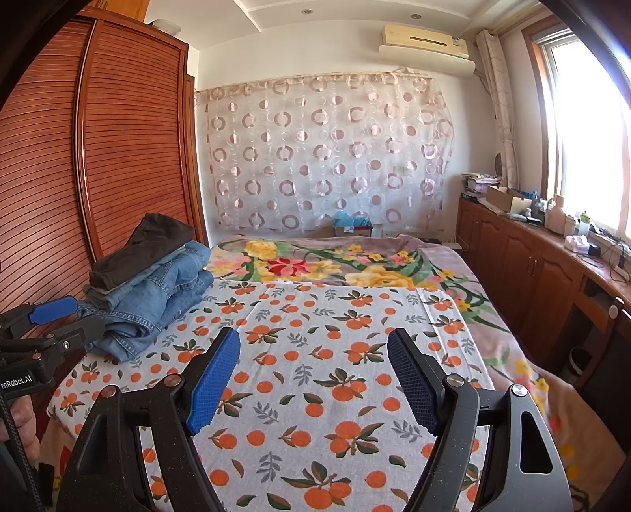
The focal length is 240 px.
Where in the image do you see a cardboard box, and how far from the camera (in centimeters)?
[352,230], 195.7 centimeters

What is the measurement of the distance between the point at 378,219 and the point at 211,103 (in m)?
1.92

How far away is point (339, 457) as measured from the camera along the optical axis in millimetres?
224

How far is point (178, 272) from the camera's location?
1.292 feet

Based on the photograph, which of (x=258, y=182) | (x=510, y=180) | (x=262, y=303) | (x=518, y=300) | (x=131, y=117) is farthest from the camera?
(x=258, y=182)

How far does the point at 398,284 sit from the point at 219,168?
1.89 meters

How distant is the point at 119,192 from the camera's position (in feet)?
2.37

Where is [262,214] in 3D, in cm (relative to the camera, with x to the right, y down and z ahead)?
(-46.8, -51.1, 219.2)

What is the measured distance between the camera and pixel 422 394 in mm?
80

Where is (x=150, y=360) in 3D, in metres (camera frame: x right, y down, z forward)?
(-0.277, 0.157, 0.330)

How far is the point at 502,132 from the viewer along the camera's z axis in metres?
1.32

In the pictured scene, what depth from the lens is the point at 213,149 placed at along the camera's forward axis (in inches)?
76.91

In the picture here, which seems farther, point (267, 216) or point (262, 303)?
point (267, 216)

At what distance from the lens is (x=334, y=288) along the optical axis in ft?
1.84

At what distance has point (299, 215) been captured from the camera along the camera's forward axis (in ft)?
7.09

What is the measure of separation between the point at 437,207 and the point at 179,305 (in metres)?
2.15

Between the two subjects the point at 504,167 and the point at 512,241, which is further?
the point at 504,167

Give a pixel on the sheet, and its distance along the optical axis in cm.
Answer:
(335, 354), 38.2 cm

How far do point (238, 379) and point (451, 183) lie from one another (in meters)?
2.24
